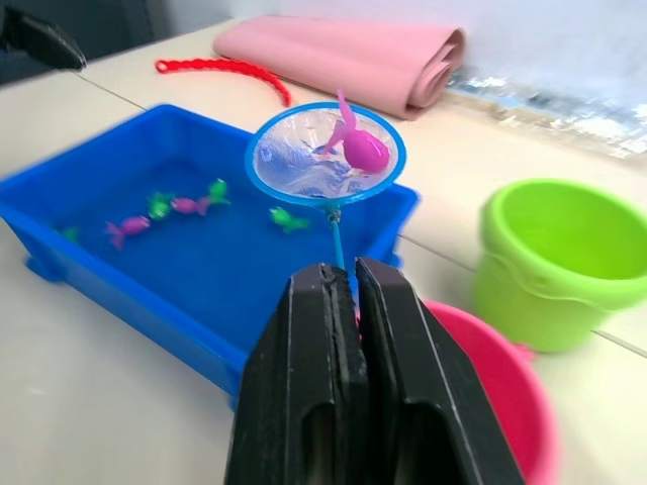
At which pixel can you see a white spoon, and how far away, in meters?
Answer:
not in the image
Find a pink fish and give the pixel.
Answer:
(359, 151)
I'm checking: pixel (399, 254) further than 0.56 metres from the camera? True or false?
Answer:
false
